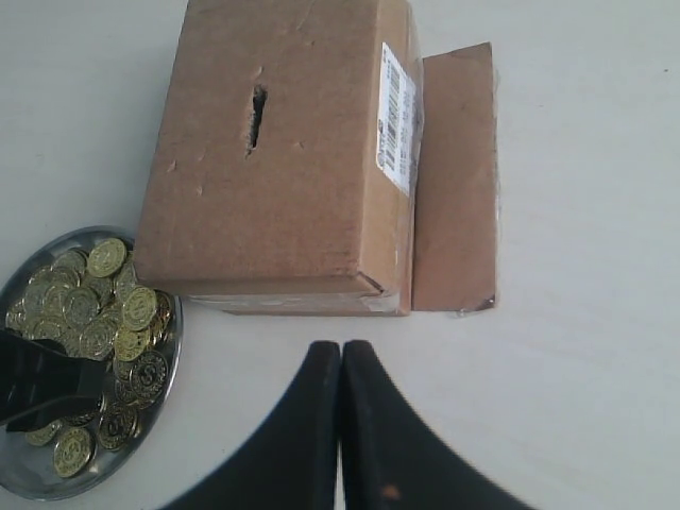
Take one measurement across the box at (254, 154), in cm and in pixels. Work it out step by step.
Physical size: about 15.3 cm
Edges: (155, 153), (416, 158)
Size in the image = sqrt((416 - 155)^2 + (158 - 153)^2) = 261 px
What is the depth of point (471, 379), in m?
0.303
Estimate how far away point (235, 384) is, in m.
0.354
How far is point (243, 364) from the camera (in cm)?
35.7
